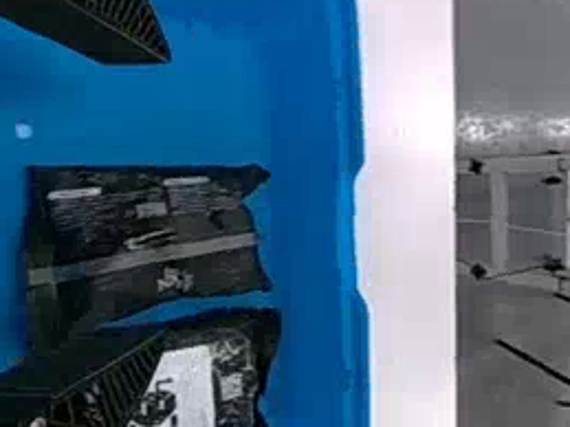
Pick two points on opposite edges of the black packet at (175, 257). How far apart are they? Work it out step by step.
Real span ≈ 12.5 cm
Endpoints: (27, 259), (258, 257)
Apparent span = √((258 − 27)² + (259 − 257)²) = 231 px
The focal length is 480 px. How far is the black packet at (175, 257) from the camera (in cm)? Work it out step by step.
Distance from the camera = focal length × real span ÷ apparent span = 480 × 12.5 ÷ 231 = 26.0 cm
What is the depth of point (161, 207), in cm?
27.0
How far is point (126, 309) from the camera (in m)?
0.260
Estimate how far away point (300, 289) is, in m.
0.318
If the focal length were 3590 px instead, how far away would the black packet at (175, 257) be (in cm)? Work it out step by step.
Distance from the camera = focal length × real span ÷ apparent span = 3590 × 12.5 ÷ 231 = 194.3 cm
